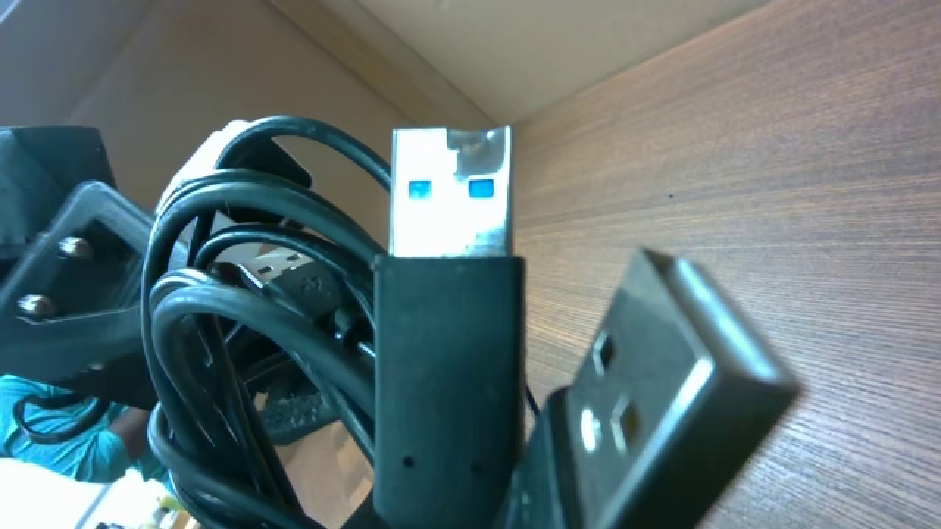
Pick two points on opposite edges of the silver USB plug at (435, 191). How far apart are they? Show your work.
Physical span ≈ 2.2 cm
Opposite edges: (391, 191), (510, 191)
Span in pixels = 510 - 391 = 119 px
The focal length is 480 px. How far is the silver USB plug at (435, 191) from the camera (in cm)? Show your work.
Distance from the camera = focal length × physical span / span in pixels = 480 × 2.2 / 119 = 8.9 cm
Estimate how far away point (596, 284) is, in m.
0.412
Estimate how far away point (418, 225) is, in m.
0.086
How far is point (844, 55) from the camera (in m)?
0.330
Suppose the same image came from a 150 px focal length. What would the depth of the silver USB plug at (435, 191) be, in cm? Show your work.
Distance from the camera = focal length × physical span / span in pixels = 150 × 2.2 / 119 = 2.8 cm
